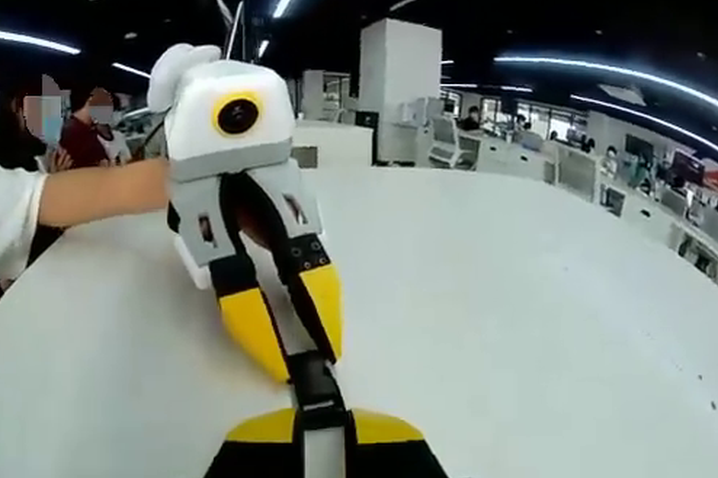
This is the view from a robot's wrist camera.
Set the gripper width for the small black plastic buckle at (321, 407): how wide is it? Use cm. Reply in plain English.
About 2.0 centimetres, judging by the image.
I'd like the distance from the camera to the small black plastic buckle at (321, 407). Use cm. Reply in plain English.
I'd estimate 13.4 centimetres.
